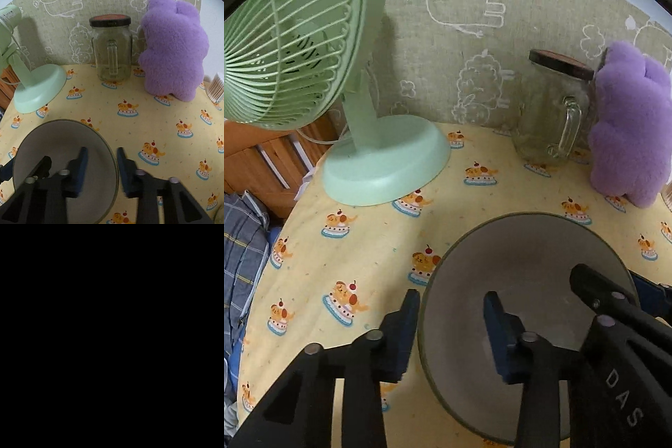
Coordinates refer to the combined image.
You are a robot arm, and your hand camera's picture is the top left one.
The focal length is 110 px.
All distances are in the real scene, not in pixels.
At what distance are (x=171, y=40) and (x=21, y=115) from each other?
0.346 meters

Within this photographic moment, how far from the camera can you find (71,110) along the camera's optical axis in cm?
21.0

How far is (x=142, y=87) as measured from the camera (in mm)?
238

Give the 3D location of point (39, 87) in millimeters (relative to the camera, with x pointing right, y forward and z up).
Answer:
(-173, 230, 63)

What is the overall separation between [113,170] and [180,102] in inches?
7.99

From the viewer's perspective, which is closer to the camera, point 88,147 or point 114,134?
point 88,147

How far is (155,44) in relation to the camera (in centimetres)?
16.3

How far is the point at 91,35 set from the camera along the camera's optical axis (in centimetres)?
23.3

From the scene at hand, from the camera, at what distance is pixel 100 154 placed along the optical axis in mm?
111

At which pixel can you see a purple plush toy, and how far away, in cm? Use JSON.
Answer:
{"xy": [175, 54], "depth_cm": 14.9}

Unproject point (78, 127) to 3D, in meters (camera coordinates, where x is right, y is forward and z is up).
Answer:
(-0.037, 0.121, -0.017)

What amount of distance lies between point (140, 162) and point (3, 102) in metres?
0.851

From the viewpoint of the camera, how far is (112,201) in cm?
7.4

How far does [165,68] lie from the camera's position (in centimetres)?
17.1

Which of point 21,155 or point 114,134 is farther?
point 114,134

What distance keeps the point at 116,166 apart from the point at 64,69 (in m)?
0.289

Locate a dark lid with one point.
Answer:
[110,23]

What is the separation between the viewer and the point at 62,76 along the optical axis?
0.257 meters
